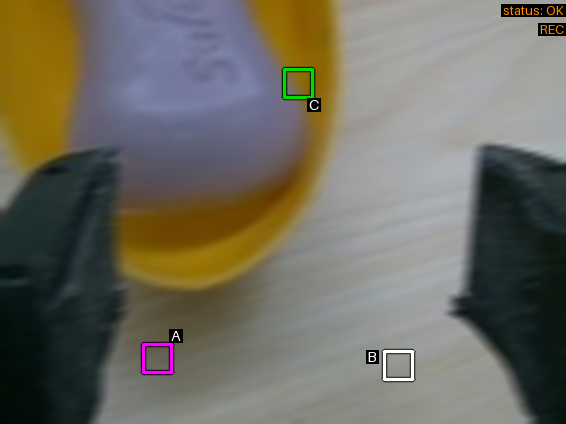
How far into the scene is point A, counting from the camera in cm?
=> 18.9cm
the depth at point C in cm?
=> 17.2cm
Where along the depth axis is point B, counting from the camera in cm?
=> 19.9cm
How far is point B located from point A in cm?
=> 6.0cm
